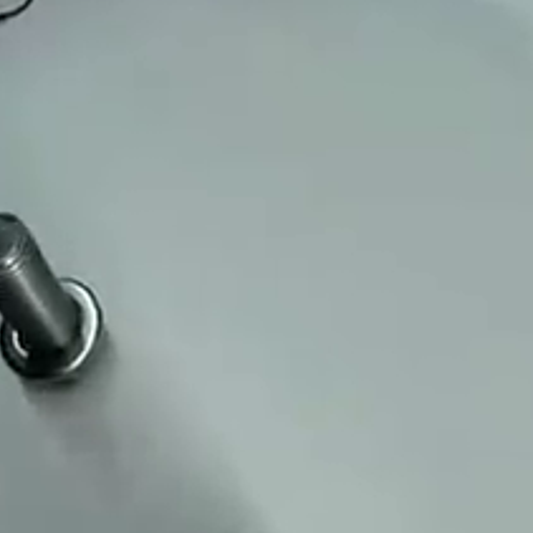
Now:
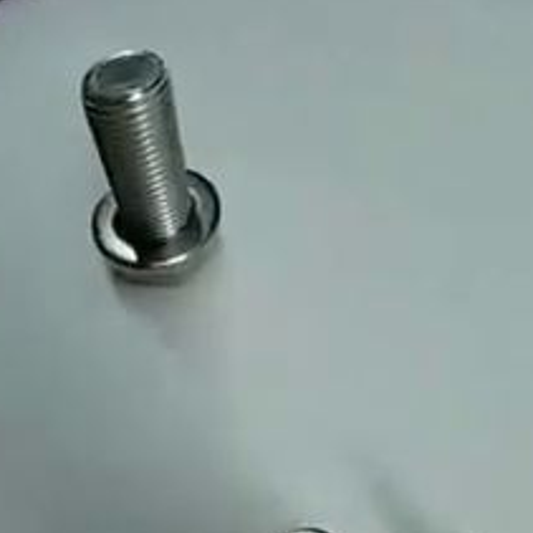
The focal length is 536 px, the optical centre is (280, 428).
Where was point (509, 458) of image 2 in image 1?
out of view
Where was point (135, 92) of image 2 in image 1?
[4, 259]
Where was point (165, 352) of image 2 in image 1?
[64, 443]
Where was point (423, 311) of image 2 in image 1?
[284, 405]
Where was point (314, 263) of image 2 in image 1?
[190, 361]
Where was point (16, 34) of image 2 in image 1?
out of view
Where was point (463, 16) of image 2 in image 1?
[382, 69]
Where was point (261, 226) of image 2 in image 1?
[147, 324]
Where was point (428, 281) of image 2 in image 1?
[292, 375]
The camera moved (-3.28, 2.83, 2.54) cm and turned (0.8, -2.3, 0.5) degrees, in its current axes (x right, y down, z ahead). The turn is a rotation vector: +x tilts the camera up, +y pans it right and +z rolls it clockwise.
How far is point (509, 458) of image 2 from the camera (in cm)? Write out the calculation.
Match in image 1: out of view, so can't triangulate
Depth by eye ~ 13.6 cm
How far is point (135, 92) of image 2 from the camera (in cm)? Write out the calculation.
Match in image 1: (4, 259)
Lens distortion: too large to triangulate
Depth by eye ~ 8.8 cm
